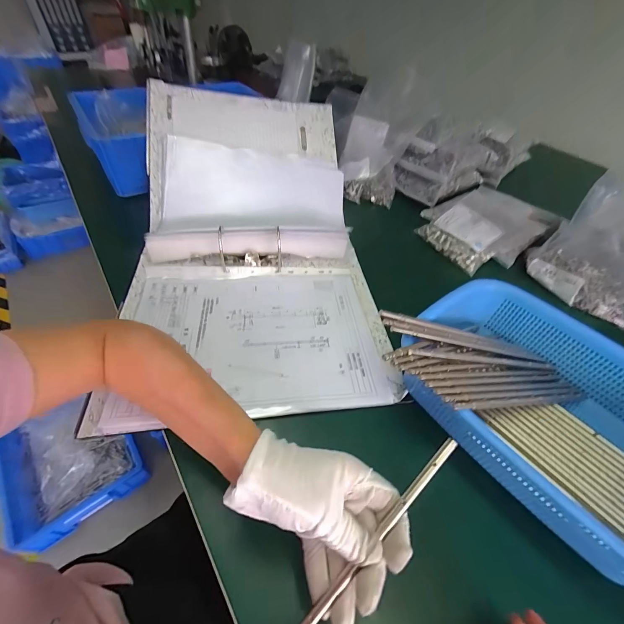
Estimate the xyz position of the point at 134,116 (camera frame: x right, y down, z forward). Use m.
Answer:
(-0.350, -0.386, 0.605)

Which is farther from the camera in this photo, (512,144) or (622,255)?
(512,144)

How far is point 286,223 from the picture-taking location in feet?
1.505

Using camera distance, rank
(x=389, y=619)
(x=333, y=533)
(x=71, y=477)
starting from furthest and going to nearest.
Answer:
(x=71, y=477) > (x=389, y=619) > (x=333, y=533)

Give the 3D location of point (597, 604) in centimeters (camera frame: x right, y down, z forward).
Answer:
(22.6, 23.1, 24.3)

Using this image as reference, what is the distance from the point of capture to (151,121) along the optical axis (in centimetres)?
50.1

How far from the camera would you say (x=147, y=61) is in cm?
73.9

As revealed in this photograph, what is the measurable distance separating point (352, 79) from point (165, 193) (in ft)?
3.371

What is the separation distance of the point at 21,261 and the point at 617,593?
1714mm

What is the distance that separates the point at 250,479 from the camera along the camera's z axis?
0.650ft

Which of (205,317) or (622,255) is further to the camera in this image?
(622,255)

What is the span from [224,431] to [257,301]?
0.728 ft

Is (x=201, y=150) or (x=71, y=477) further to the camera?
(x=71, y=477)

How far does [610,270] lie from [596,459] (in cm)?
32.0

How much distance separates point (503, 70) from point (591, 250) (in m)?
1.286

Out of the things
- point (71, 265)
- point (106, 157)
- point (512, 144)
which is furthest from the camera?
point (71, 265)

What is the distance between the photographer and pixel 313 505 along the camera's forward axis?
191mm

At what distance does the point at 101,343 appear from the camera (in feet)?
0.886

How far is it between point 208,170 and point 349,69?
0.953 metres

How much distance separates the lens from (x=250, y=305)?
41.9 cm

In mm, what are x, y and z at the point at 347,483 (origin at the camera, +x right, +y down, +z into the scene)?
(24, 118, 211)

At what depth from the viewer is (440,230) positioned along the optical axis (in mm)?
549

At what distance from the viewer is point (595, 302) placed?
0.451m
